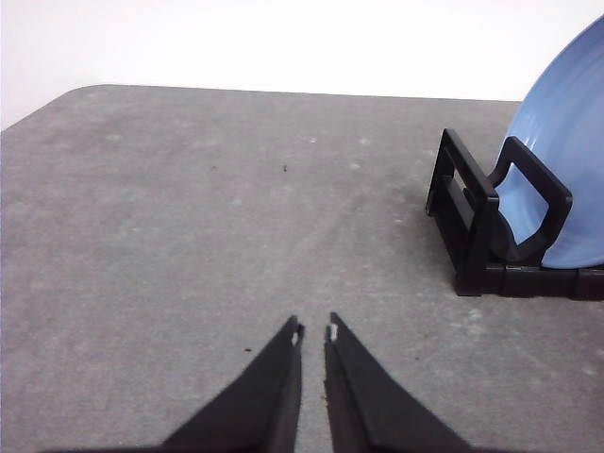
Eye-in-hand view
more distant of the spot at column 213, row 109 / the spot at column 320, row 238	the spot at column 213, row 109
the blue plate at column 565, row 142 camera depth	0.36 metres
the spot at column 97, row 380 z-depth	0.24 metres
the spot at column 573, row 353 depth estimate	0.27 metres
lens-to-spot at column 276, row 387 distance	0.09 metres
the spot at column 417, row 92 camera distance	0.70 metres
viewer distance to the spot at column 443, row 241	0.36 metres
